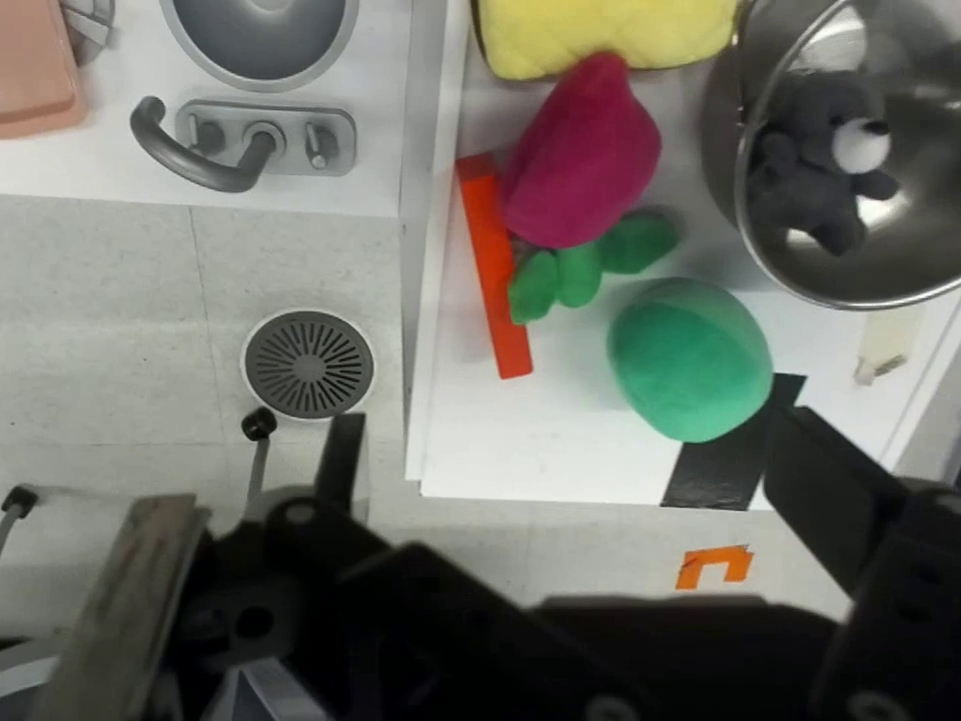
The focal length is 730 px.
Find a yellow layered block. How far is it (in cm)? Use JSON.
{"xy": [610, 34], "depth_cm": 22.7}
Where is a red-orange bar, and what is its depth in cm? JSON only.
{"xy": [495, 266], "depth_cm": 28.6}
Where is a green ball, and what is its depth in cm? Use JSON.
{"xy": [691, 361], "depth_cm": 28.8}
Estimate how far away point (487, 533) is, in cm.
153.7
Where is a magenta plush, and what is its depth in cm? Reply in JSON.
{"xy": [586, 149], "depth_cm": 24.0}
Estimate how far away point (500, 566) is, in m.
1.599
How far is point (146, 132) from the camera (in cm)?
49.9
